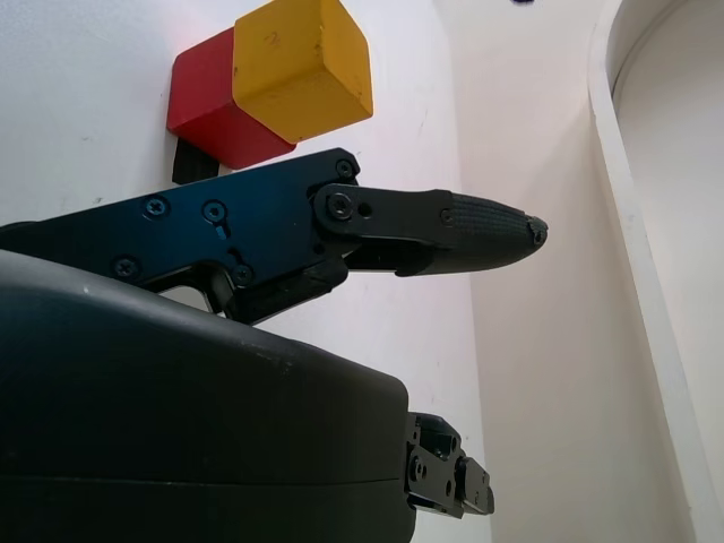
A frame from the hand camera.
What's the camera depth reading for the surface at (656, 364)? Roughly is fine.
642 mm
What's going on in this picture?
A black robotic gripper reaches across a pale surface, with a yellow block and a red block touching each other nearby and a curved white rim off to the side.
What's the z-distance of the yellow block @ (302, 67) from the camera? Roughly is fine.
179 mm
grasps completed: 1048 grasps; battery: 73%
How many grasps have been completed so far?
So far, 1048 grasps have been completed.
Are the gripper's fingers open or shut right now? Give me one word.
Open
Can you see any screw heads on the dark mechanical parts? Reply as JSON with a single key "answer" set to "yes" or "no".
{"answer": "yes"}
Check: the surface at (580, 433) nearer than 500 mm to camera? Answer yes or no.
No
